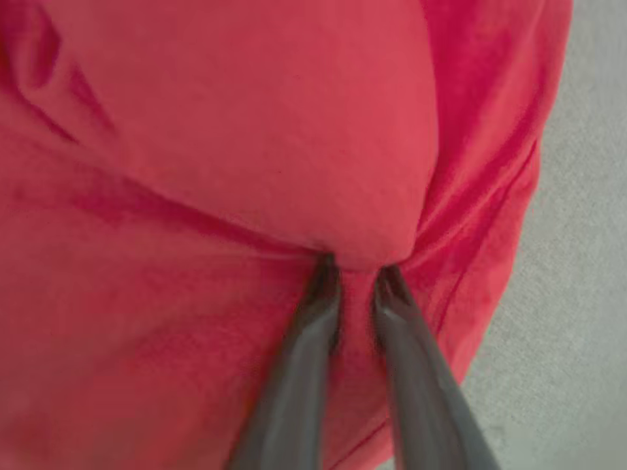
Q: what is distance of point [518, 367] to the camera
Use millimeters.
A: It's roughly 132 mm from the lens.
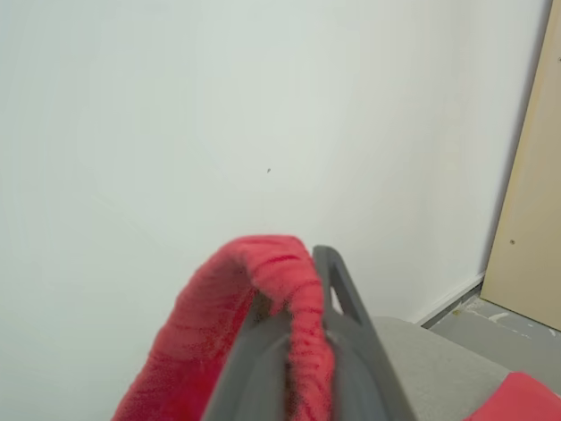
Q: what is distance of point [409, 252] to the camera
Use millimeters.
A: It's roughly 966 mm from the lens.
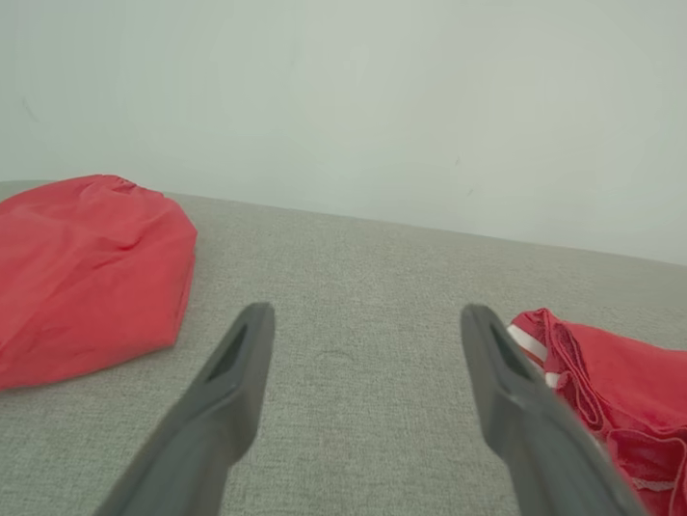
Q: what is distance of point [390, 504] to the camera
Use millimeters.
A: It's roughly 201 mm from the lens.
